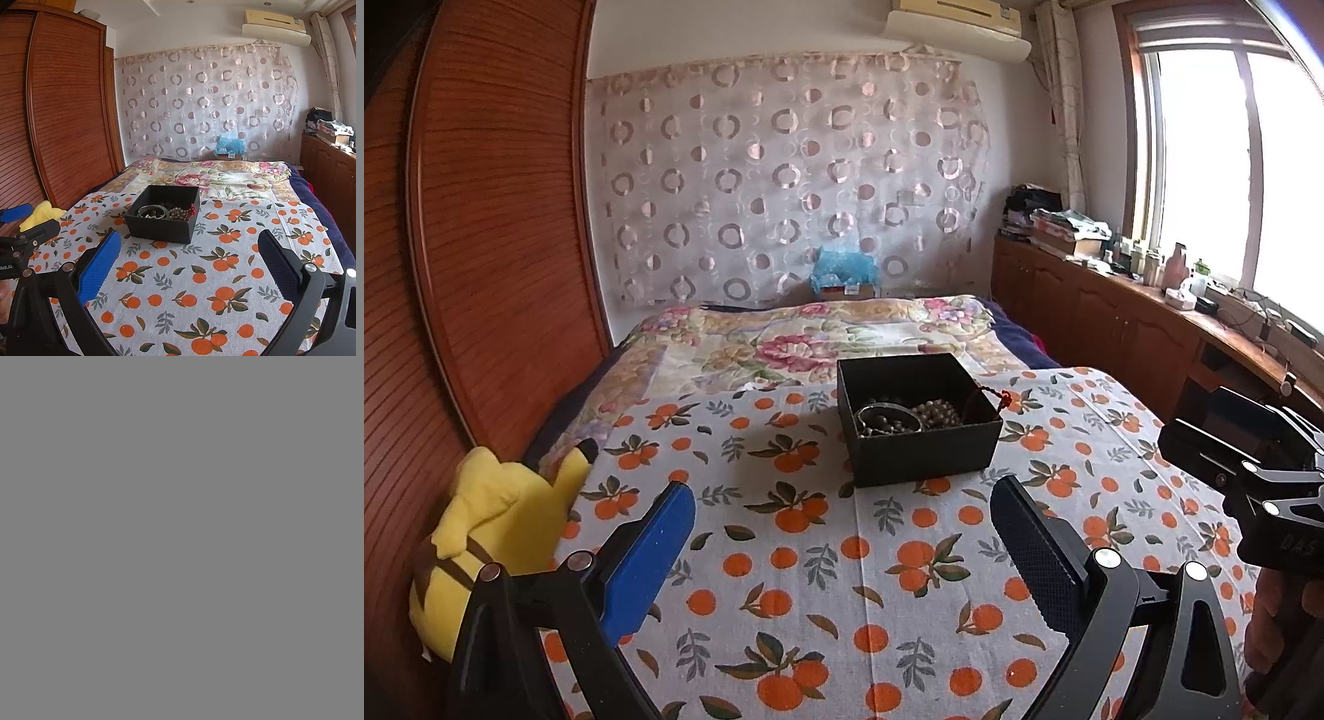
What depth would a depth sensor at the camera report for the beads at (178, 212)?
Around 34.9 cm.

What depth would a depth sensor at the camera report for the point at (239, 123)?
Around 193.9 cm.

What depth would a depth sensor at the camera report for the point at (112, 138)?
Around 139.3 cm.

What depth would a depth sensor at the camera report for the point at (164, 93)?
Around 198.3 cm.

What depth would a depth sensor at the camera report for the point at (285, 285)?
Around 5.9 cm.

